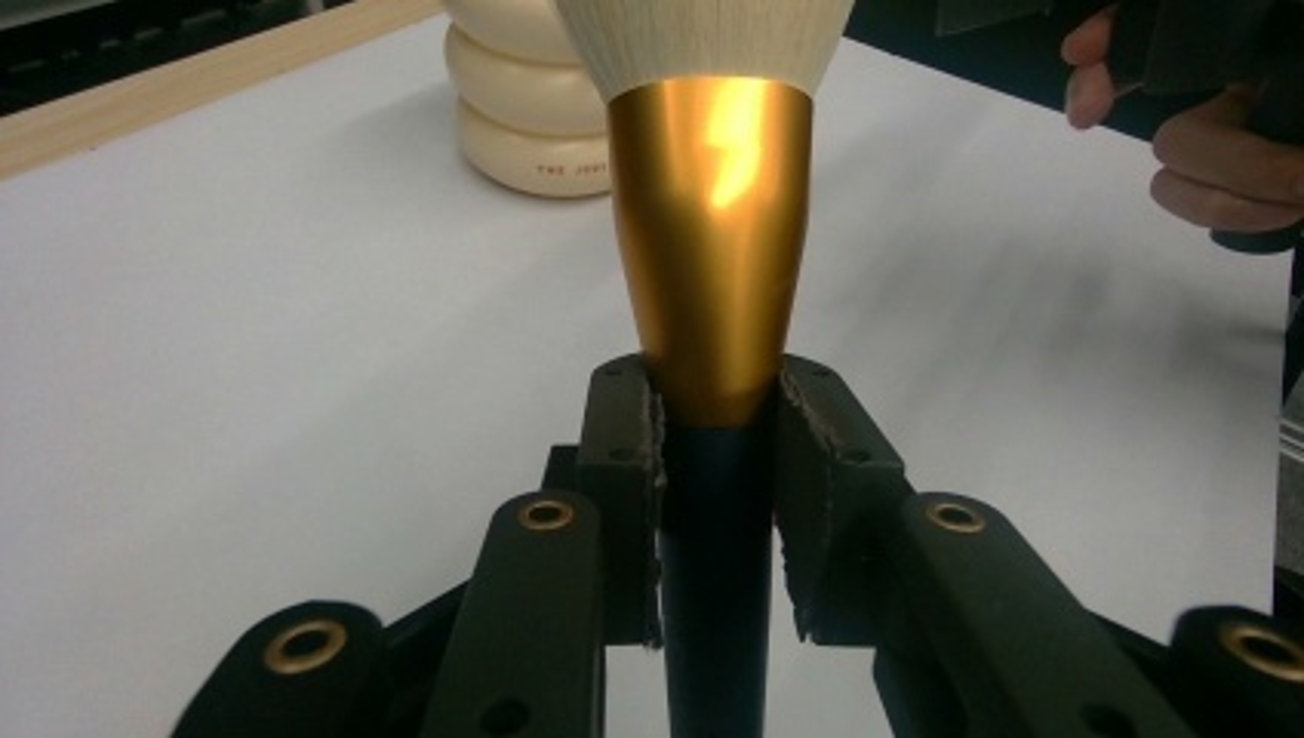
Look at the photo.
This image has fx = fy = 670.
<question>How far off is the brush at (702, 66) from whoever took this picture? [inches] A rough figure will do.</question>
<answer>3 in</answer>
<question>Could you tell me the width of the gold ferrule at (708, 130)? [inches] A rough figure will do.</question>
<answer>1 in</answer>
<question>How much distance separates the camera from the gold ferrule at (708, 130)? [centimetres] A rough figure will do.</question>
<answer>8 cm</answer>
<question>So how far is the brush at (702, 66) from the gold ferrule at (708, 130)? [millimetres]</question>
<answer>7 mm</answer>
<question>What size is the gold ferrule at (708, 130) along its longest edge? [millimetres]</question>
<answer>41 mm</answer>
